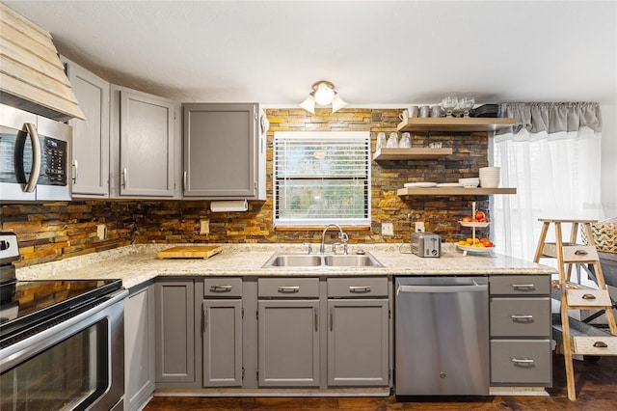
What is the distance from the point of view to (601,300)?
2027 millimetres

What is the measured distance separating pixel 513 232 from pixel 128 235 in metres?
3.47

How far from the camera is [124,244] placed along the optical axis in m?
2.65

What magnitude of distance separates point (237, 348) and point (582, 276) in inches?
125

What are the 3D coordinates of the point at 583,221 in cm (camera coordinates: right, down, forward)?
(191, 11, 211)

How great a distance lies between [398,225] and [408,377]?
1246 millimetres

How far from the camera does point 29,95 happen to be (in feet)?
4.29

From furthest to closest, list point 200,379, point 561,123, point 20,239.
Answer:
point 561,123 → point 200,379 → point 20,239

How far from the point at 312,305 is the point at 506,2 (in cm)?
195

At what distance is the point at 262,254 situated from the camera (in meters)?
2.66

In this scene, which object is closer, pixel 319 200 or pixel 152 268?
pixel 152 268

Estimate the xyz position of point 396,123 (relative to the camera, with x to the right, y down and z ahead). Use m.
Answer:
(0.81, -0.75, 2.80)

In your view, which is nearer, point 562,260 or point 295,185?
point 562,260

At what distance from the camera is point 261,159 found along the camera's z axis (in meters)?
2.55

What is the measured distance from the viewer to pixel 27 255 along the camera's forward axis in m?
1.74

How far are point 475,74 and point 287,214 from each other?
72.5 inches

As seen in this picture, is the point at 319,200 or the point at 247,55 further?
the point at 319,200

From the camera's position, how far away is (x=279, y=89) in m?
2.43

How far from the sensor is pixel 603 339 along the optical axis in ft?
6.59

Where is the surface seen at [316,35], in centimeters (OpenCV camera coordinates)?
(5, -95, 169)

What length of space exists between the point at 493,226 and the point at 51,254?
3.43 m

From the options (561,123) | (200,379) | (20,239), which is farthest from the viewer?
(561,123)

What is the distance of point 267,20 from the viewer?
1577 millimetres
